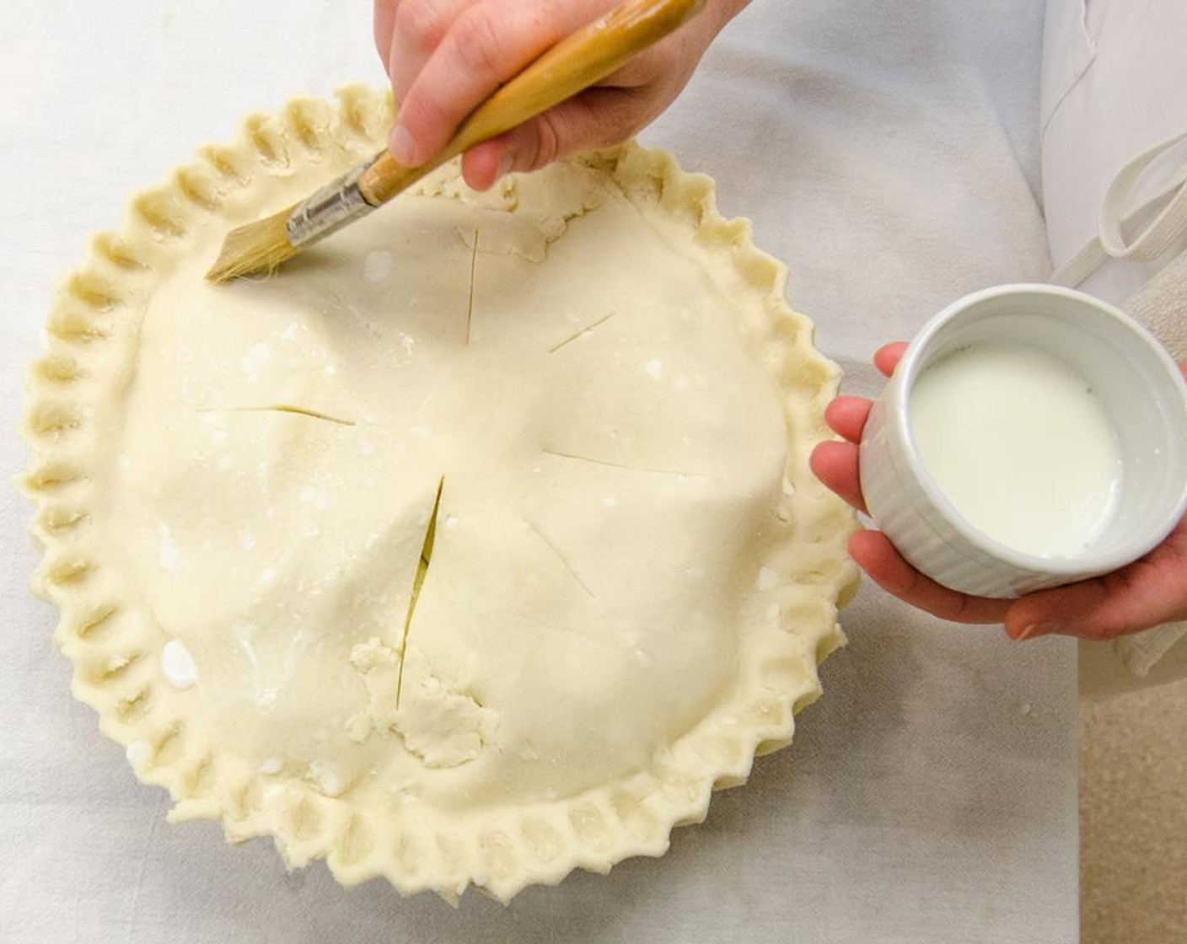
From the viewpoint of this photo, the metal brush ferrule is 43 cm away.
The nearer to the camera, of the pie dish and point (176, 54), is the pie dish.
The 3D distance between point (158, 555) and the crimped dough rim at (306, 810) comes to 9 cm.
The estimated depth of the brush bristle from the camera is 45 cm.
